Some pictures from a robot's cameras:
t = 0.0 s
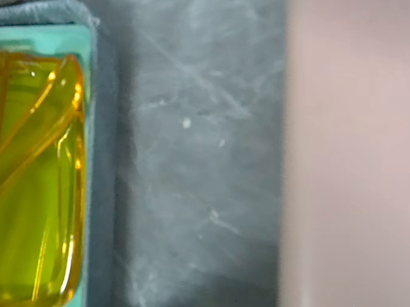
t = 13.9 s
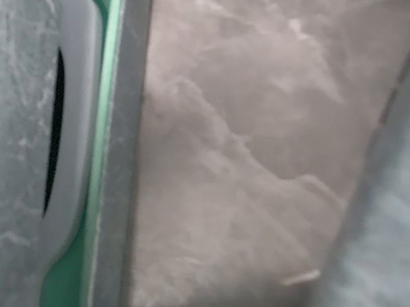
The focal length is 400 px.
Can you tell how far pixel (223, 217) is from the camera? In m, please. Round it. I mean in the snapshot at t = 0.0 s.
0.09 m
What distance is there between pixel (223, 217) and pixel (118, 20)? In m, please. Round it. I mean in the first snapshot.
0.05 m
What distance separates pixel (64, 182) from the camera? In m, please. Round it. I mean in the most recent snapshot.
0.09 m
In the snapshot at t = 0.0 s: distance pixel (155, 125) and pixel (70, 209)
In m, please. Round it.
0.03 m
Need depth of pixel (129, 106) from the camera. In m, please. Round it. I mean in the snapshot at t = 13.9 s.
0.09 m
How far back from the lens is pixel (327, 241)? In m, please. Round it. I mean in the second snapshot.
0.09 m
